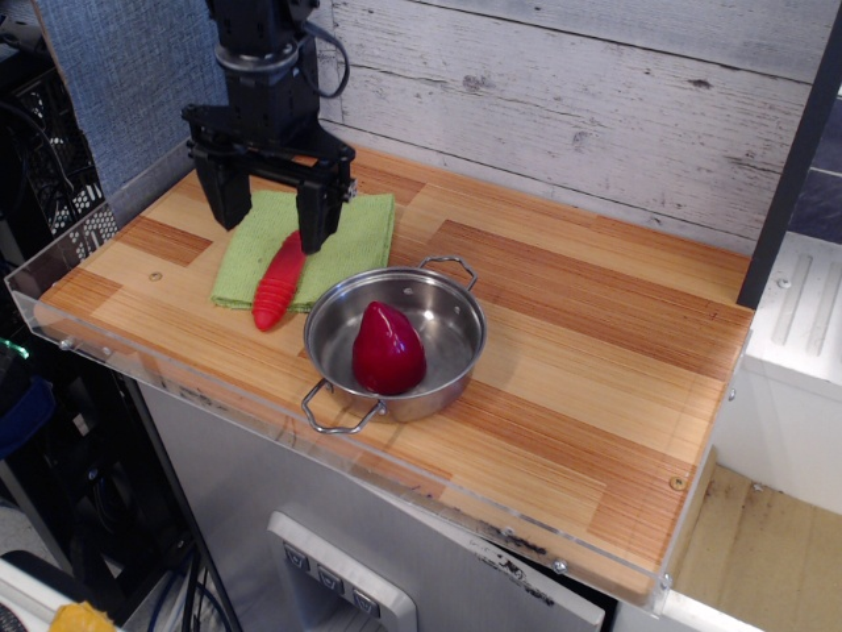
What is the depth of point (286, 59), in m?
0.38
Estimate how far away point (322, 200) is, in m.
0.42
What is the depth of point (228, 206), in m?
0.46
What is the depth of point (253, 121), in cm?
40.6
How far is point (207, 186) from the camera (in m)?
0.45
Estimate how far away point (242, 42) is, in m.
0.38
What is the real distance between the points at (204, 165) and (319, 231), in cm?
7.2
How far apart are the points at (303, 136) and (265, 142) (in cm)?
2.0
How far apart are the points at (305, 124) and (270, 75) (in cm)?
4.6
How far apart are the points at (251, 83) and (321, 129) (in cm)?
4.7
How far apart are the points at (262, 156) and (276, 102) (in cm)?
4.7
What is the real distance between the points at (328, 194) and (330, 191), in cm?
0.2
